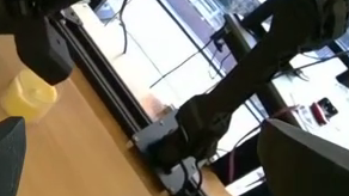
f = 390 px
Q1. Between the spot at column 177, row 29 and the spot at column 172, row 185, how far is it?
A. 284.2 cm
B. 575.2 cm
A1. A

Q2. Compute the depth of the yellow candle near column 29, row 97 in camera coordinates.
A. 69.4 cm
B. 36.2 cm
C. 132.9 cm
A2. B

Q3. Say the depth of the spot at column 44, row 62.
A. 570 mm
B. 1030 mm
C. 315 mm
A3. C

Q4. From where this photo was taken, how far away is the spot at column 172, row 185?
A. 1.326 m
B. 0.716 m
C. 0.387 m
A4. B

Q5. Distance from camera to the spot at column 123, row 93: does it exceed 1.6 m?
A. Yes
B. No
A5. B

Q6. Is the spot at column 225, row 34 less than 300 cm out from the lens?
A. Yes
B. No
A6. A

